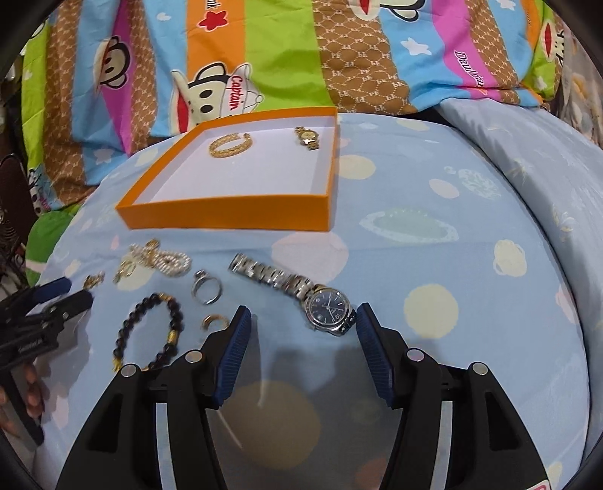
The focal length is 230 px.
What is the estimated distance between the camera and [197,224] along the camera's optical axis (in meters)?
0.17

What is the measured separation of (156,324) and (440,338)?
17.6 centimetres

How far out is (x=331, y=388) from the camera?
0.327 ft

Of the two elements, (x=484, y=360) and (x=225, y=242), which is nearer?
(x=484, y=360)

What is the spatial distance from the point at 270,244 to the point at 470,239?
150 millimetres

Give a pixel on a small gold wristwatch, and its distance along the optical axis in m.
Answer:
(307,139), 0.250 m

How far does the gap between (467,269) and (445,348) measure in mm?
59

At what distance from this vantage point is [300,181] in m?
0.20

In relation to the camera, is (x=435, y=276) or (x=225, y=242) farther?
(x=225, y=242)

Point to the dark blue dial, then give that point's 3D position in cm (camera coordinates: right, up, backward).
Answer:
(328, 307), at (1.4, -2.9, -12.3)

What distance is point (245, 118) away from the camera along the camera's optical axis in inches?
11.43

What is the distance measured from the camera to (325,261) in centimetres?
14.7

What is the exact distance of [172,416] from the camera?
1.82 inches

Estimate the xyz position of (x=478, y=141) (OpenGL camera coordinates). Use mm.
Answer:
(234, 149, -217)

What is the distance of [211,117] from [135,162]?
173mm

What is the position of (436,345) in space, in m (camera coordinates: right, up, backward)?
(0.072, -0.049, -0.103)

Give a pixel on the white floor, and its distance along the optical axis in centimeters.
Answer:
(245, 176), 22.4 centimeters

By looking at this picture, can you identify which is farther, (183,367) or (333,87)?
(333,87)

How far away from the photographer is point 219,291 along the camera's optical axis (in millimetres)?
142

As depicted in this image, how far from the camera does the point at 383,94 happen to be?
1.005 feet

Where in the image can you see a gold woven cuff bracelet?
(230, 146)
